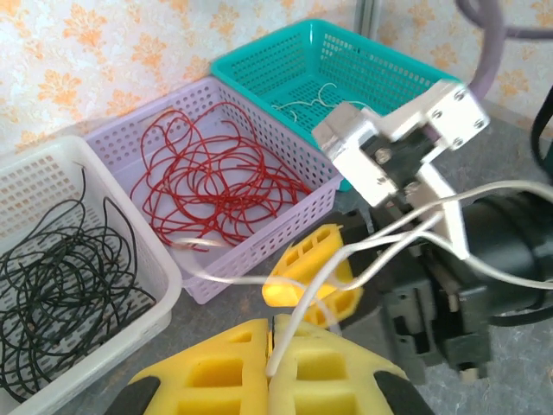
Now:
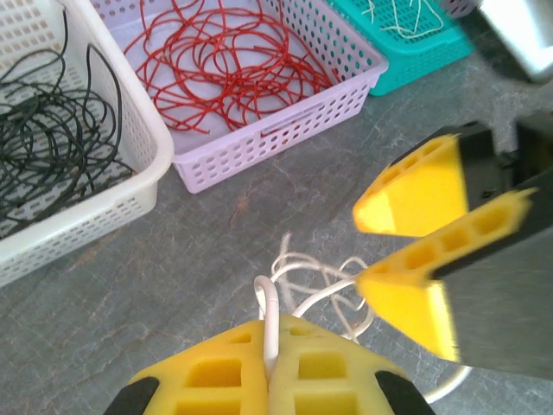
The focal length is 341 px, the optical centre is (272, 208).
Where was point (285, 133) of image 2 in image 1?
[271, 241]
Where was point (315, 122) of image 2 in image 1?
[295, 226]
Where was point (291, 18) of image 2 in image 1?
[263, 139]
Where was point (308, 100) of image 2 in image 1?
[284, 215]
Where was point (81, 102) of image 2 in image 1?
[100, 238]
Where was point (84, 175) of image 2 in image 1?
[109, 305]
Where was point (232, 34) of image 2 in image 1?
[217, 159]
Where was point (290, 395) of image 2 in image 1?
on the gripper
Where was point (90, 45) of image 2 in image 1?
[105, 197]
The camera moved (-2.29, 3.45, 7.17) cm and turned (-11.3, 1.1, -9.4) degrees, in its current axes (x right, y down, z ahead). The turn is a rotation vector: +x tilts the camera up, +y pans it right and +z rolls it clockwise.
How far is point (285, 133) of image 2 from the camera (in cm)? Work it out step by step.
In image 1: (271, 241)
Lens distortion: small
Corrected for the turn = (271, 241) rotated by (11.3, -1.1, 9.4) degrees = (265, 173)
Shift in y = 173 - 133 = 40 px
Pixels from centre = 173 - 208 = -35 px
Depth = (focal length * move down - pixels from centre * move ahead) / shift = (341 * 3.45 - (-35) * 7.17) / 40 = (1176.45 - (-250.95)) / 40 = 1427.4 / 40 = 35.7 cm
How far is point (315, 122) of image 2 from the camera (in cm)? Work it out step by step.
In image 1: (295, 226)
Lens distortion: small
Corrected for the turn = (295, 226) rotated by (11.3, -1.1, 9.4) degrees = (291, 162)
Shift in y = 162 - 122 = 40 px
Pixels from centre = 162 - 208 = -46 px
Depth = (focal length * move down - pixels from centre * move ahead) / shift = (341 * 3.45 - (-46) * 7.17) / 40 = (1176.45 - (-329.82)) / 40 = 1506.27 / 40 = 37.7 cm
